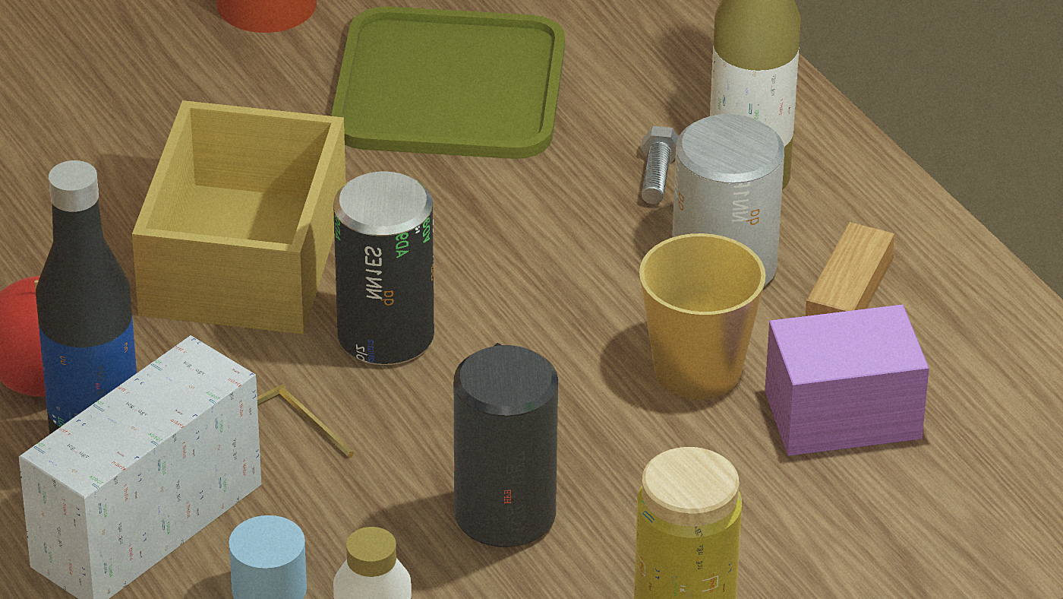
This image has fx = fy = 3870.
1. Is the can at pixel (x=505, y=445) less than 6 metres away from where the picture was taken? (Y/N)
Y
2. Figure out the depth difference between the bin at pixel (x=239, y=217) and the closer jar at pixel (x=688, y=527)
0.38 metres
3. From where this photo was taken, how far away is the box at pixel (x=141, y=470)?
2.42 metres
